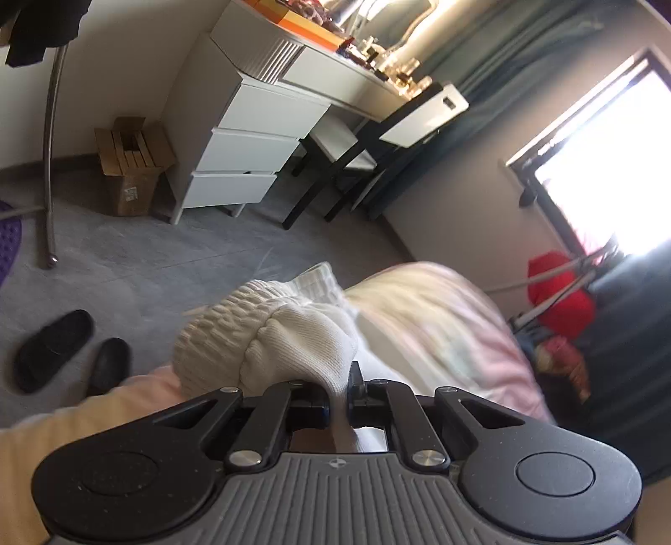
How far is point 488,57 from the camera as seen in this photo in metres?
1.299

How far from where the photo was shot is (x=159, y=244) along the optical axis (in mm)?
957

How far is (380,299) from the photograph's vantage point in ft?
1.572

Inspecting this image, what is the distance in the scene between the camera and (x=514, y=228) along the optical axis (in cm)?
153.5

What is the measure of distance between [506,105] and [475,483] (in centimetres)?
196.7

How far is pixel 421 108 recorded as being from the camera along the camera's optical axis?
98.4 cm

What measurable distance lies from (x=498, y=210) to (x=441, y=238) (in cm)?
39.9

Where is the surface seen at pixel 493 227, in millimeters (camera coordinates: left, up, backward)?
(-888, 365, -1608)

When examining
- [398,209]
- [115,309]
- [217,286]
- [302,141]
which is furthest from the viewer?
[398,209]

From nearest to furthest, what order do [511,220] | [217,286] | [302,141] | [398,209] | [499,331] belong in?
[499,331]
[217,286]
[302,141]
[511,220]
[398,209]

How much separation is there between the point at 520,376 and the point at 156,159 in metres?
1.224

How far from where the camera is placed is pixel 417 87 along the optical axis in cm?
122.6

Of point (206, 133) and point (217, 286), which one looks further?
point (217, 286)

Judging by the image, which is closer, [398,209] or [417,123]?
[417,123]

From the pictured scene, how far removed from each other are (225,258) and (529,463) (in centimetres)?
117.2

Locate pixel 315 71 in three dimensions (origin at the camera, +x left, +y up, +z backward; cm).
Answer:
(6.6, 64.0, -74.5)

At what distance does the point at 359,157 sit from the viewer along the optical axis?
4.390 feet

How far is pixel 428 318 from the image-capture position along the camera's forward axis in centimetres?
48.1

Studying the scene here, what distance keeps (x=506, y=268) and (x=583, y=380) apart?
77.5 centimetres

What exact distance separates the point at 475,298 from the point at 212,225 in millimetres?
994

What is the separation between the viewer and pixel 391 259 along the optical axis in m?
1.866

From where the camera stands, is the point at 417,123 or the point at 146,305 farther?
the point at 417,123

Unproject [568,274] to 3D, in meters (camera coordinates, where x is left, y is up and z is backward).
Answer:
(-0.998, 0.073, -1.090)
